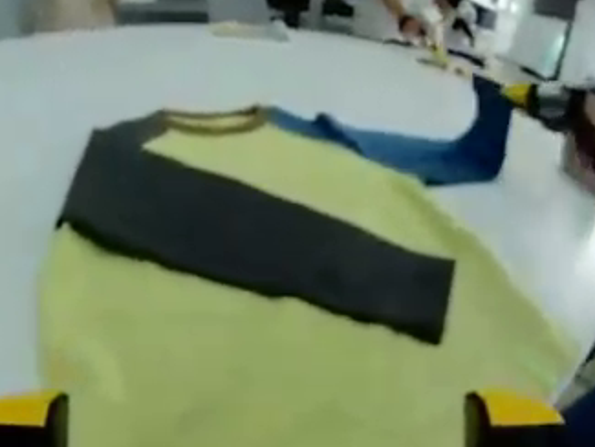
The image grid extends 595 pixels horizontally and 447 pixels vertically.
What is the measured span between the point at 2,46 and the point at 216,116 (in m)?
0.736

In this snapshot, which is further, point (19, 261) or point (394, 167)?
point (394, 167)

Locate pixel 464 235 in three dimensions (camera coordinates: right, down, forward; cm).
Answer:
(15.6, 1.1, 34.1)

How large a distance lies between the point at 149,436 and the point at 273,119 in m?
0.398

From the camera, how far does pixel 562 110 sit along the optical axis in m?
0.389

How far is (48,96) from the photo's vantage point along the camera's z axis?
460 millimetres

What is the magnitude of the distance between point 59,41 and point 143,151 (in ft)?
2.233

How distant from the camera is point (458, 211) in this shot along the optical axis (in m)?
0.401

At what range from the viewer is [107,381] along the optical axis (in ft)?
0.565

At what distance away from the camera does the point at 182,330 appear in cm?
21.2

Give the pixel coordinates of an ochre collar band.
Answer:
(207, 118)

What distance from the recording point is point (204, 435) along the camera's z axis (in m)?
0.165

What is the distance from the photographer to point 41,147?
0.345 m

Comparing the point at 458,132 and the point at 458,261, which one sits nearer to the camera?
the point at 458,261

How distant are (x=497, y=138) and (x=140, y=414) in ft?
1.760

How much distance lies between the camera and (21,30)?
3.578 feet

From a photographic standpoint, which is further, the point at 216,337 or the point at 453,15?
the point at 453,15

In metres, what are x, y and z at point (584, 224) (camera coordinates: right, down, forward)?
(0.438, -0.001, 0.475)
